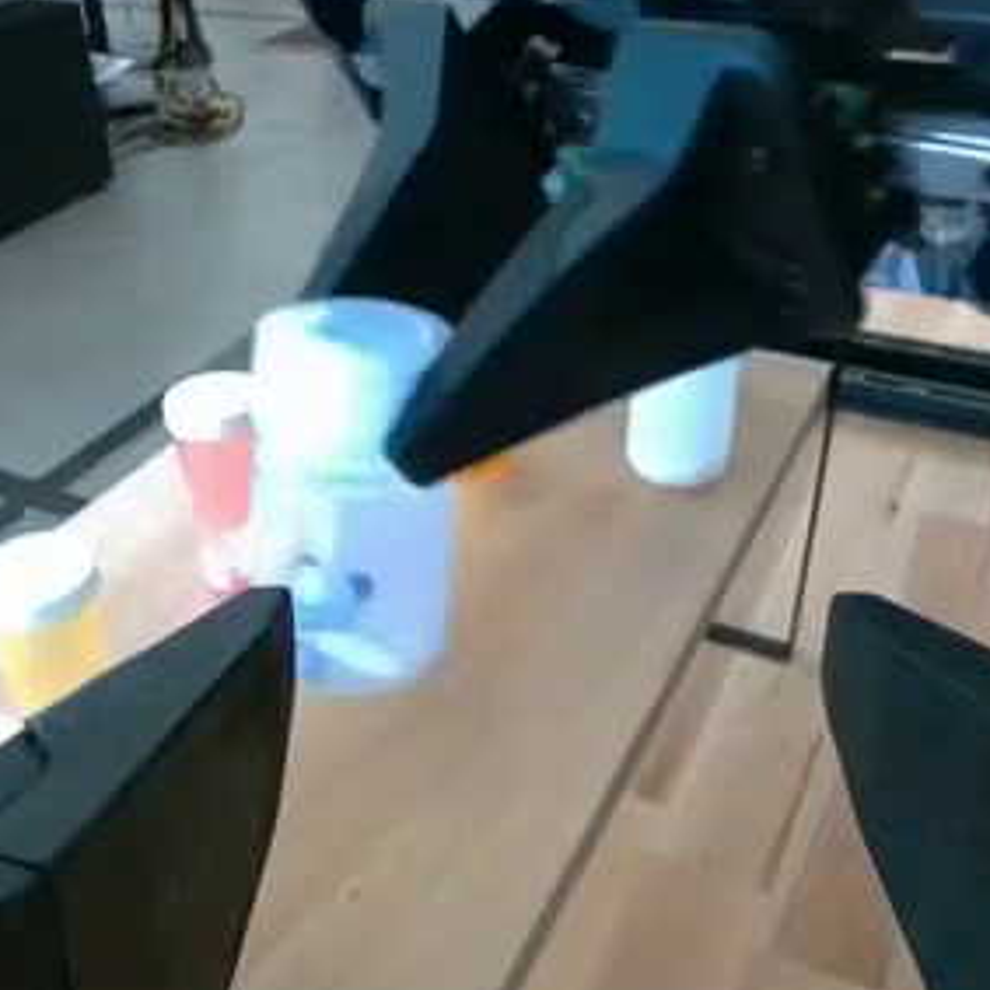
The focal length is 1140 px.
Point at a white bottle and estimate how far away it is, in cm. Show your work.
Pixel: (351, 529)
Edges: (353, 299), (353, 690)
Span in the image = 690 − 299 = 391 px
Actual span ≈ 6.5 cm
Depth = focal length × actual span ÷ span in the image = 1140 × 6.5 ÷ 391 = 19.0 cm
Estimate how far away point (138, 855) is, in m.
0.067
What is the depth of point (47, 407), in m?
2.475
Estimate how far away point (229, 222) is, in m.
3.434
